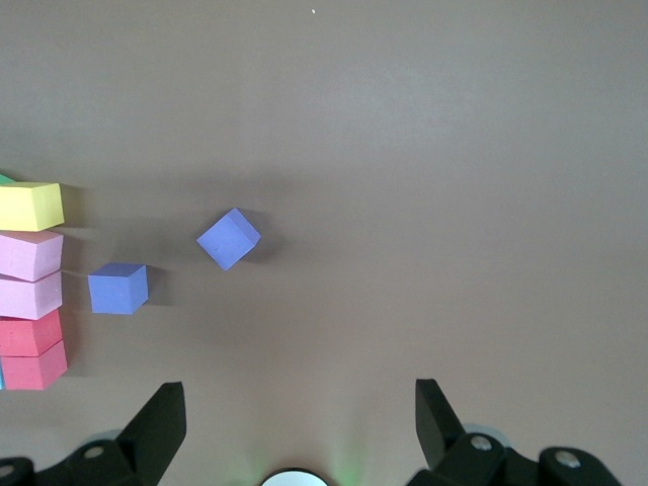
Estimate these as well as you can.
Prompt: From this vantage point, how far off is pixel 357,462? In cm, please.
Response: 72.9

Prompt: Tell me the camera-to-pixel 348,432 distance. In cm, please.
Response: 71.2

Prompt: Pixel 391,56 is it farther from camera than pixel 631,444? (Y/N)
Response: N

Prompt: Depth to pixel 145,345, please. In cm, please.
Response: 66.7

